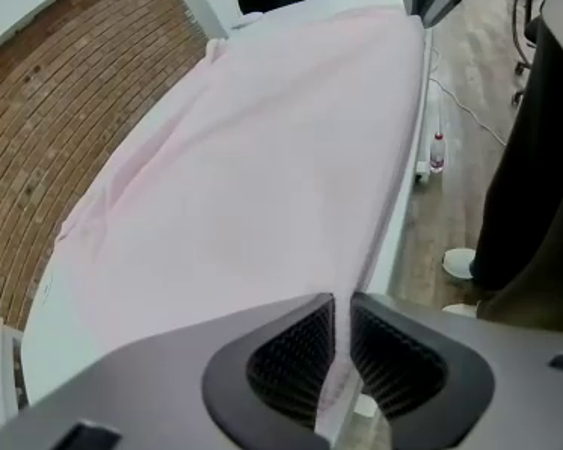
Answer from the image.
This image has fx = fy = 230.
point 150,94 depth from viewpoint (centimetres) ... 125
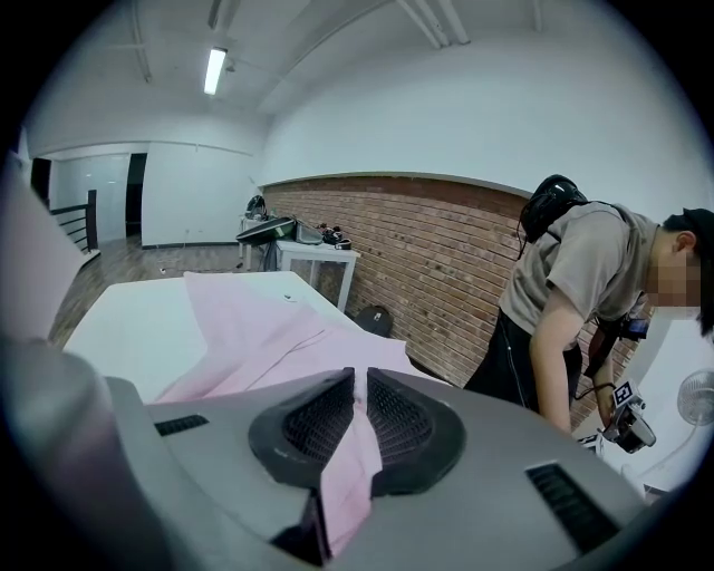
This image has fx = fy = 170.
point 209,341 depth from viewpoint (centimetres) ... 20
